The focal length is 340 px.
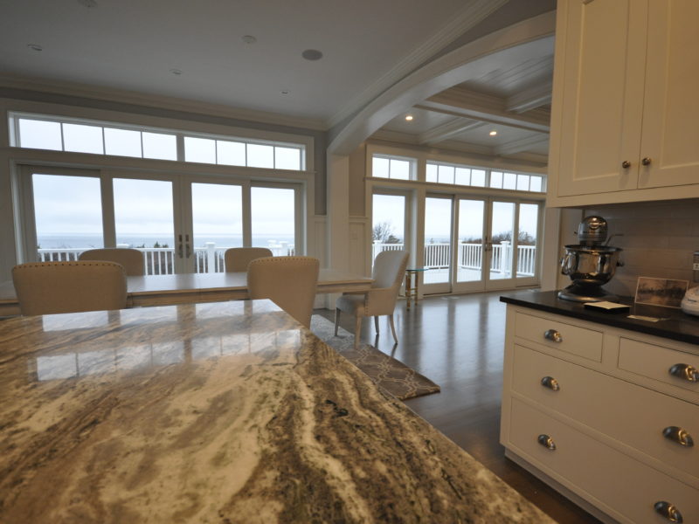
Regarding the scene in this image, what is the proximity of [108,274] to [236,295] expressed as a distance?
75 centimetres

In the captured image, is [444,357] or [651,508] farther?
[444,357]

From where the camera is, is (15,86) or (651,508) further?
(15,86)

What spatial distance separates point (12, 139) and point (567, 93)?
16.0 ft

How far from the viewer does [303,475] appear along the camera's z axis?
36 cm

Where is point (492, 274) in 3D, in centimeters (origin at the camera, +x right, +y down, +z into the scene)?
(274, 24, 648)

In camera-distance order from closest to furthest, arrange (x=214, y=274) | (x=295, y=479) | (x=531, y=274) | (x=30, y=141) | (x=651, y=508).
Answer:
(x=295, y=479) → (x=651, y=508) → (x=214, y=274) → (x=30, y=141) → (x=531, y=274)

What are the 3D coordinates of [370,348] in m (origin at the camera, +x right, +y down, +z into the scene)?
(0.20, 0.83, 3.25)

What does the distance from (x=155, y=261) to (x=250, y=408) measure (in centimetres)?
439

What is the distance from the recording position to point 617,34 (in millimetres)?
1342

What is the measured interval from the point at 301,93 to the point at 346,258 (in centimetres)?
219

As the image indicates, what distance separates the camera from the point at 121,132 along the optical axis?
390 cm

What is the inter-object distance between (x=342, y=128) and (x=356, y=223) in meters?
1.33

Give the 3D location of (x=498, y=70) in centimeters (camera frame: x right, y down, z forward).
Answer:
(143, -184, 325)

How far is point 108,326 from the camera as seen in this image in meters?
0.94

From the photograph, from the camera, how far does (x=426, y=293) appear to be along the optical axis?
592 centimetres

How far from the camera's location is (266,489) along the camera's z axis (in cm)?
34

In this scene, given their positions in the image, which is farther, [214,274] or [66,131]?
[66,131]

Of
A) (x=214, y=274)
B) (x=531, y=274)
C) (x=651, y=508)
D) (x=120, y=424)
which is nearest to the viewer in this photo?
(x=120, y=424)

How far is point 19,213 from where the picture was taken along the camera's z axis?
3.59 meters

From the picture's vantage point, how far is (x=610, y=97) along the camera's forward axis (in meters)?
1.37

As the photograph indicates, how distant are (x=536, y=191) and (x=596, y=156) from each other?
5.92m

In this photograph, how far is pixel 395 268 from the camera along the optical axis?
3303mm
